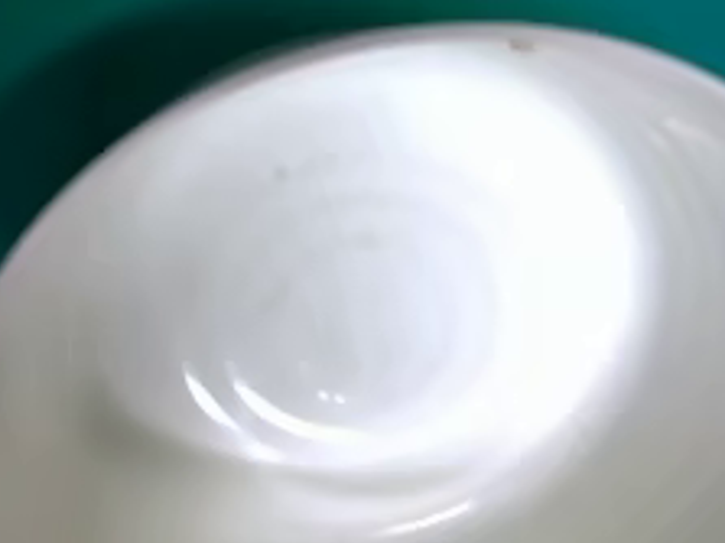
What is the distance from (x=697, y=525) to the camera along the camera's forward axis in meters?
0.171

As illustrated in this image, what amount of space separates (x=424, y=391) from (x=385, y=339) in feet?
0.040

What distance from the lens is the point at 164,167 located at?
149mm

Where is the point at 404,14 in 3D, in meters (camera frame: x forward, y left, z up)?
(0.155, -0.006, 0.038)

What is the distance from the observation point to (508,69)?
0.150 meters

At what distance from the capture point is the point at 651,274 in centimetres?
16.9

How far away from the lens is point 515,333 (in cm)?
17.5

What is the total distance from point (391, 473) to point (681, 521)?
0.148ft

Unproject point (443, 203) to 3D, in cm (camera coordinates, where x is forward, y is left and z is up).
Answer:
(16.3, -1.2, 1.0)

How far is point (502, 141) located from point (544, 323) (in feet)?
0.109

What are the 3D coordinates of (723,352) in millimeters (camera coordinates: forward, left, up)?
(165, -52, -12)

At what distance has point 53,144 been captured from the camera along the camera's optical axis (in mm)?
153

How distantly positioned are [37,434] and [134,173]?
0.134 feet

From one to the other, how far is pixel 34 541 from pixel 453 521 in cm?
7.2

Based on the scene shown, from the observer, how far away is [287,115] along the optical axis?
0.492ft

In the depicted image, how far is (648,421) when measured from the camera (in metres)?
0.176

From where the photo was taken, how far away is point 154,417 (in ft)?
0.548

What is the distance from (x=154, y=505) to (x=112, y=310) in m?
0.033
